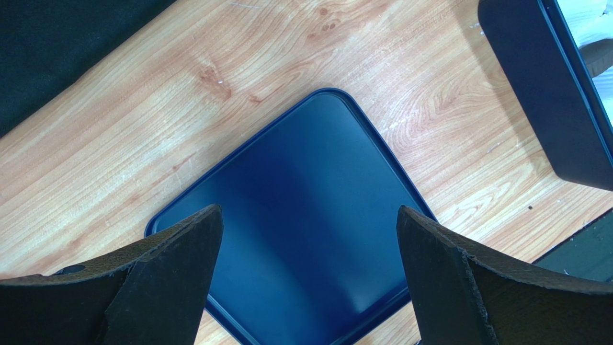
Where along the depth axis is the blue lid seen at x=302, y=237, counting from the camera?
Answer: The camera sees the blue lid seen at x=302, y=237 at a depth of 0.249 m.
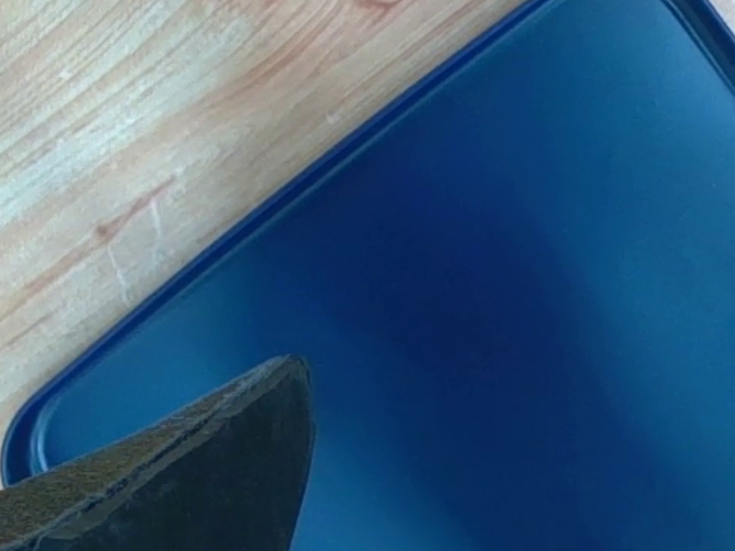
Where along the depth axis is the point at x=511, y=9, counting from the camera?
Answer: The camera sees the point at x=511, y=9 at a depth of 0.213 m.
